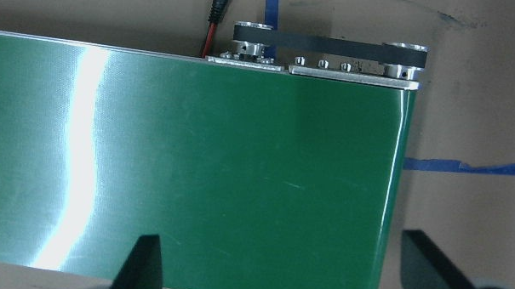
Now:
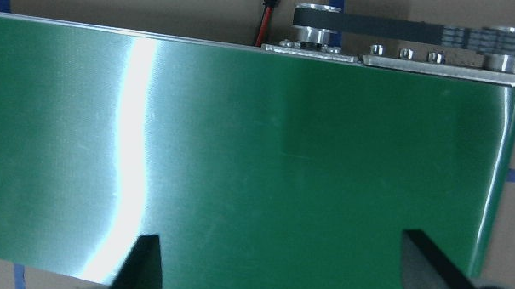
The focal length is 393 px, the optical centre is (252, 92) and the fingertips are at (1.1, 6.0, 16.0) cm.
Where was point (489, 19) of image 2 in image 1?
[393, 35]
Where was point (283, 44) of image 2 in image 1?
[224, 56]
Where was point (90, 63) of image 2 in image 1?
[44, 71]
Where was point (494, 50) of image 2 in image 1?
[392, 61]
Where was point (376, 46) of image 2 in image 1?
[299, 58]
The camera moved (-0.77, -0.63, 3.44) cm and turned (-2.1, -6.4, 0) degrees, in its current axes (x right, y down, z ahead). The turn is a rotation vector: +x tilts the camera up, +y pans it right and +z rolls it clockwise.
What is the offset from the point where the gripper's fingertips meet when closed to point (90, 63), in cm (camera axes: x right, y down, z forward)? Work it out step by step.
In image 1: (44, 71)
Lens distortion: small
Without the rotation = (44, 71) rotated by (2.1, 6.4, 0) degrees = (97, 58)
Parallax in x = 97 - 90 = 7 px, too small to triangulate
Depth by eye ~ 21.7 cm
Right of the camera = (x - centre x) * depth / focal length = (90 - 252) * 21.7 / 393 = -8.9 cm
Down from the camera = (y - centre y) * depth / focal length = (63 - 92) * 21.7 / 393 = -1.6 cm
From the fingertips = (right, down, depth) - fingertips = (-8.9, -1.6, 21.7) - (1.1, 6.0, 16.0) = (-10.0, -7.6, 5.7) cm
Between the fingers? no
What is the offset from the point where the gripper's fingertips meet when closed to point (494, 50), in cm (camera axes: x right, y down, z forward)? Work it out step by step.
In image 1: (392, 61)
Lens distortion: small
Without the rotation = (392, 61) rotated by (2.1, 6.4, 0) degrees = (444, 45)
Parallax in x = 444 - 494 = -50 px
Pixels from centre = 444 - 252 = 192 px
Depth = (focal length * move right - pixels from centre * move ahead) / parallax = (393 * (-0.77) - 192 * 3.44) / (-50) = (-302.61 - 660.48) / (-50) = -963.09 / (-50) = 19.3 cm
Right of the camera = (x - centre x) * depth / focal length = (494 - 252) * 19.3 / 393 = 11.9 cm
Down from the camera = (y - centre y) * depth / focal length = (50 - 92) * 19.3 / 393 = -2.1 cm
From the fingertips = (right, down, depth) - fingertips = (11.9, -2.1, 19.3) - (1.1, 6.0, 16.0) = (10.8, -8.1, 3.3) cm
Between the fingers? no
